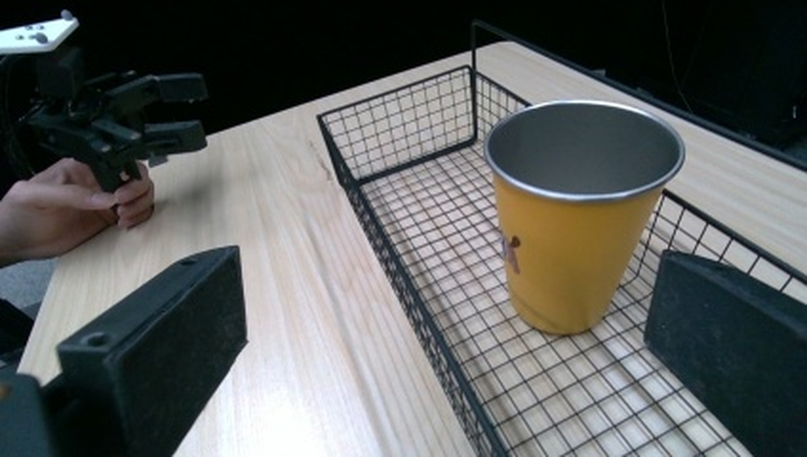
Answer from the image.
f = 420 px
**Question:** Would you say the cup @ x=581, y=219 is wider than 10 centimetres? True or false?
**Answer:** False.

**Question:** Where along the depth axis is the cup @ x=581, y=219, counting from the camera? (in centimetres) Reply in plain English.
**Answer:** In camera coordinates, the cup @ x=581, y=219 has a depth of 17.1 centimetres.

**Question:** Looking at this picture, how long is the cup @ x=581, y=219? (in centimetres) Reply in plain English.
**Answer:** The estimated length of the cup @ x=581, y=219 is 11.5 centimetres.

